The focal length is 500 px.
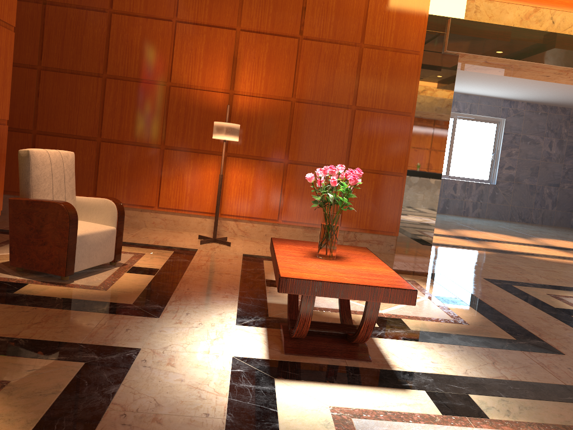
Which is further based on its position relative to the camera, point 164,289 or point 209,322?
point 164,289

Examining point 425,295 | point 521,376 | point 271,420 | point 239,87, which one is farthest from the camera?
point 239,87

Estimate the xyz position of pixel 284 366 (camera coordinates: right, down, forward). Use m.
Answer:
(-0.01, 0.94, 2.72)

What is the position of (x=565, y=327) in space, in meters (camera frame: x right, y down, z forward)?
(2.33, 1.10, 4.14)

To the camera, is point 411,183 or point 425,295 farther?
point 411,183

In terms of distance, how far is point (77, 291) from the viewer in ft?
11.7

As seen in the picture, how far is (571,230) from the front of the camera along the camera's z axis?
1385 centimetres

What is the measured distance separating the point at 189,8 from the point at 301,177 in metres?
2.55

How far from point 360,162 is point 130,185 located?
118 inches

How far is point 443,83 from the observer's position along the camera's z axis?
21.6ft

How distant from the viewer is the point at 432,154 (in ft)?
21.8

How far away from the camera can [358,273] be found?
9.19ft

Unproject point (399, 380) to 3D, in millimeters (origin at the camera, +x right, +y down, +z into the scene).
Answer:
(620, 1014, 2714)

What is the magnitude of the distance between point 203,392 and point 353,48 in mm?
5126

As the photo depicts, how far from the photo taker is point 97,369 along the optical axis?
243cm

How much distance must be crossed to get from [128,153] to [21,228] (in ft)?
8.67

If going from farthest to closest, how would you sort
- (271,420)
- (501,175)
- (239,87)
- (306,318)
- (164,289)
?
1. (501,175)
2. (239,87)
3. (164,289)
4. (306,318)
5. (271,420)

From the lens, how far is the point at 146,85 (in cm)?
628

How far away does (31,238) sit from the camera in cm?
380

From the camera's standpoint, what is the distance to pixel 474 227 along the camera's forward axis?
11621 millimetres

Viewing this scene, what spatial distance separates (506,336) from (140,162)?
4.65 metres

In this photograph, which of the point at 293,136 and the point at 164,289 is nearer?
the point at 164,289

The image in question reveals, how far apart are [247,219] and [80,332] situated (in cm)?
377
